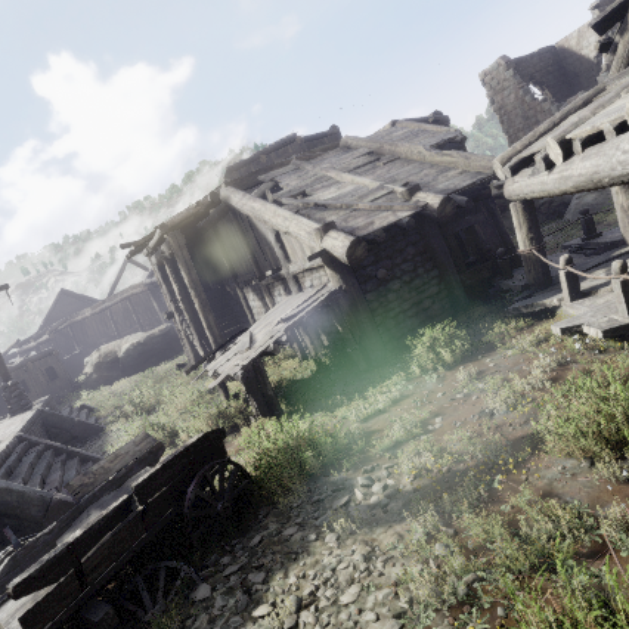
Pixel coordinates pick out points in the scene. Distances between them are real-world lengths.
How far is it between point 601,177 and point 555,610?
16.5 ft

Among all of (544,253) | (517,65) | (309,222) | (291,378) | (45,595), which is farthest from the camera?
(517,65)

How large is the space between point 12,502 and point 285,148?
22.3 metres

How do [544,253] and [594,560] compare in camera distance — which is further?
[544,253]

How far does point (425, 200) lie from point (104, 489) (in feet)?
28.4

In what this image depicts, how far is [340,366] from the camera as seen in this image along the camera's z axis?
453 inches

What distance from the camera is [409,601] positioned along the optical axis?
13.5 ft

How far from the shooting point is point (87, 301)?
4722cm

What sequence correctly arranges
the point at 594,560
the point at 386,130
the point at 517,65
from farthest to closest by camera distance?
the point at 517,65
the point at 386,130
the point at 594,560

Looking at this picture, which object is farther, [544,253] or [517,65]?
[517,65]

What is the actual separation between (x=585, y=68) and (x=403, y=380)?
94.7 feet

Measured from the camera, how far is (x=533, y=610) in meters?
3.49

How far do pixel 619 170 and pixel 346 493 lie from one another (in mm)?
5051

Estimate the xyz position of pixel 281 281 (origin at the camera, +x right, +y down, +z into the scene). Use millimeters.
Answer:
(-1021, -1008, 13603)

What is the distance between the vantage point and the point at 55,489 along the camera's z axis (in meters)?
8.59

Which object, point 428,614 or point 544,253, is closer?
point 428,614

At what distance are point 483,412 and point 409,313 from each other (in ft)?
15.0

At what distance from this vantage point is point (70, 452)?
11237 mm

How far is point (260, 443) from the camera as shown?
7125 mm

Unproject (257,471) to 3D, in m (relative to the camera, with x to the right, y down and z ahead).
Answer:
(-0.89, 2.32, 7.19)

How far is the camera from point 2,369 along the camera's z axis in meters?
16.6

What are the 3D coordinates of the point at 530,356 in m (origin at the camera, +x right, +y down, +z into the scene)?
(3.29, 0.61, 7.84)

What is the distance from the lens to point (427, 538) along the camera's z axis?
4776 millimetres
